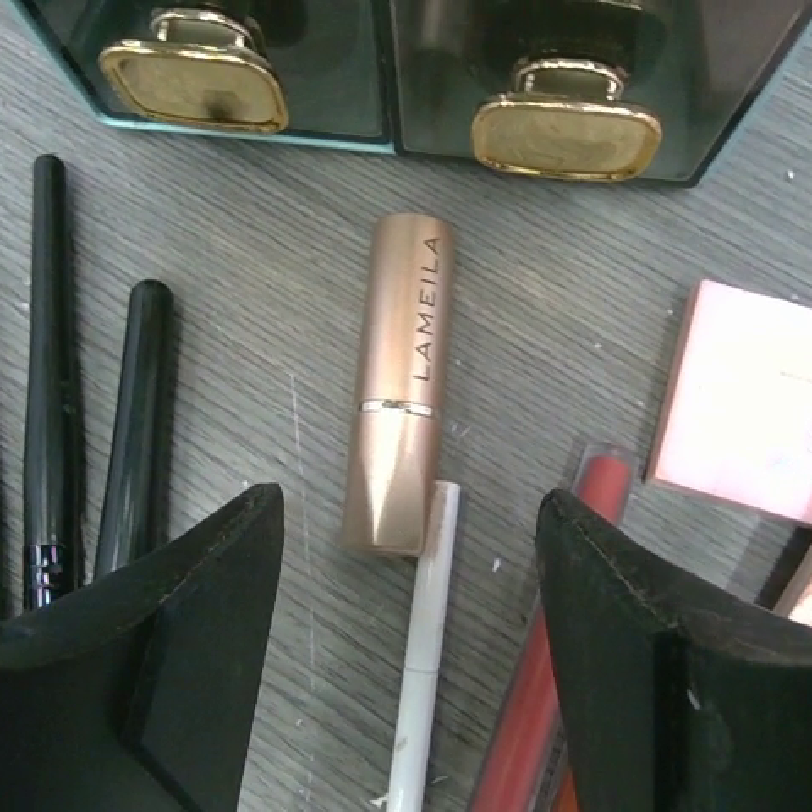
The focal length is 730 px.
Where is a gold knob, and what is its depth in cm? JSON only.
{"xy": [192, 76], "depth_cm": 15.3}
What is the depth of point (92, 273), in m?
0.192
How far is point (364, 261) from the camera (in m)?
0.191
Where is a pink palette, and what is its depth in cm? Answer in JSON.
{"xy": [789, 373], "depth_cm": 17.2}
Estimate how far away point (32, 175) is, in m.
0.189
